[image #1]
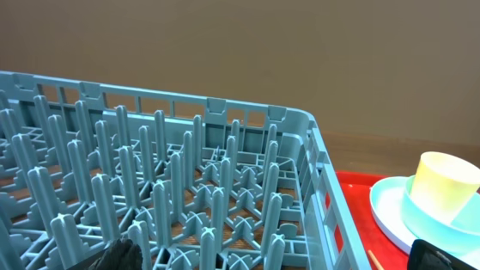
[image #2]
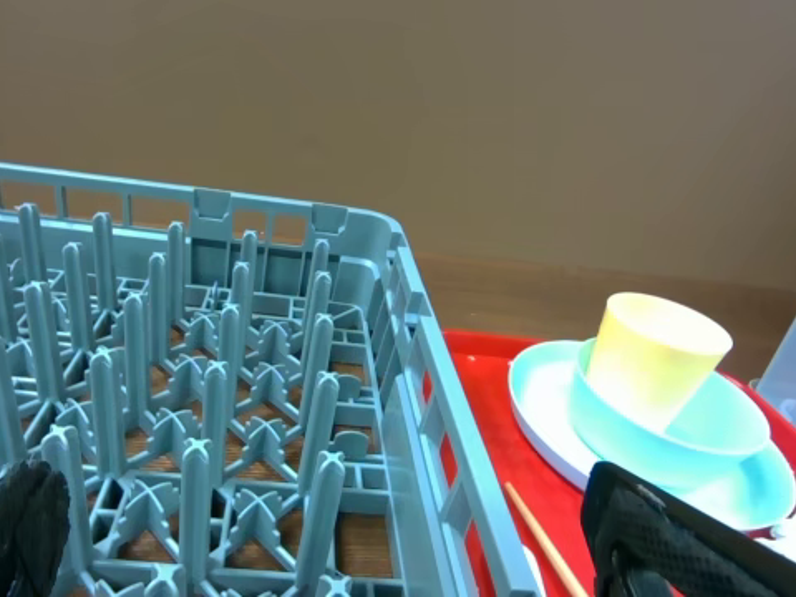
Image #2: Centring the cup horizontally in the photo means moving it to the left.
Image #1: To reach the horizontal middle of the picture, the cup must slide left.
